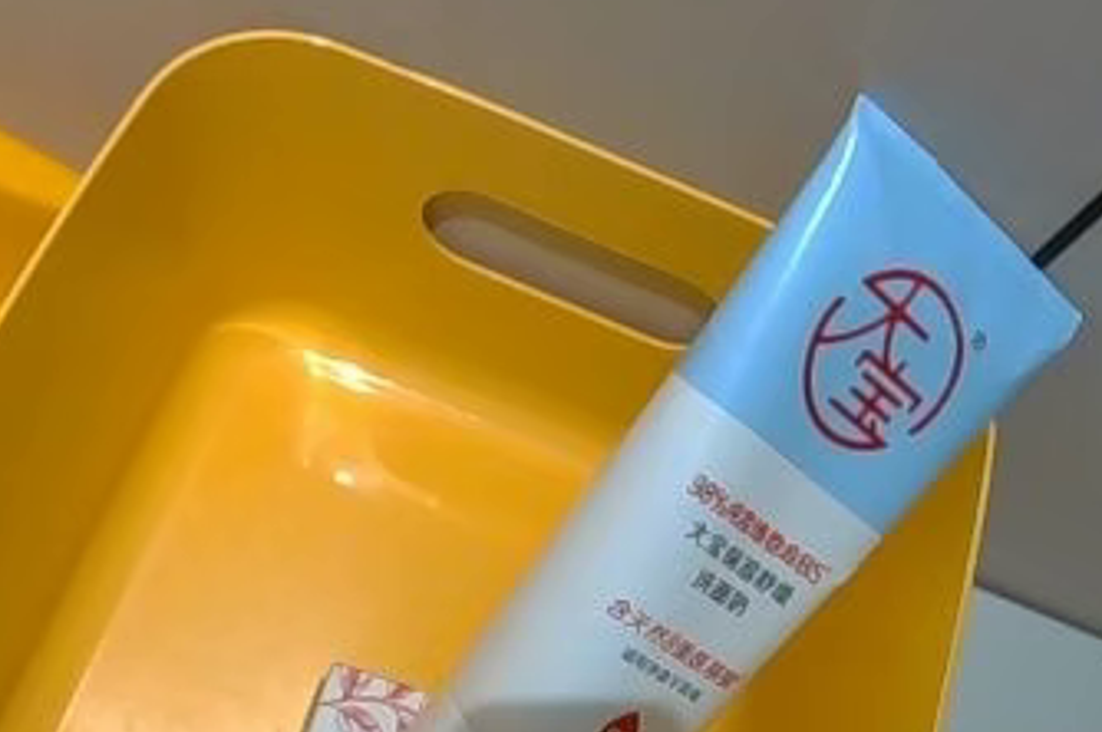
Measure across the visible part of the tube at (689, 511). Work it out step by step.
Actual span ~ 4.6 cm
Edge pixels: (621, 448), (805, 618)
Span in pixels = sqrt((805 - 621)**2 + (618 - 448)**2) = 251 px
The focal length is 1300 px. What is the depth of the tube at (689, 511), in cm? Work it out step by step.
Distance = focal length * actual span / span in pixels = 1300 * 4.6 / 251 = 23.8 cm
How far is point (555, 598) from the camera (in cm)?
24.7
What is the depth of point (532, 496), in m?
0.392
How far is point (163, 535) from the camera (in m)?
0.362
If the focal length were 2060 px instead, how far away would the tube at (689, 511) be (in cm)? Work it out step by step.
Distance = focal length * actual span / span in pixels = 2060 * 4.6 / 251 = 37.8 cm
